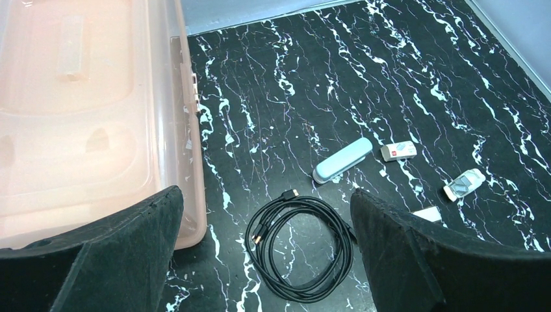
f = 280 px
Who's farther from the camera here, the spot at (75, 101) or the spot at (118, 32)? Answer in a sentence. -> That would be the spot at (118, 32).
Need depth of the spot at (158, 169) from the camera. Answer in a sentence. -> I'd say 0.257 meters.
How distant is the spot at (75, 101) from the spot at (531, 108)? Tell me briefly. -> Looks like 0.809 meters.
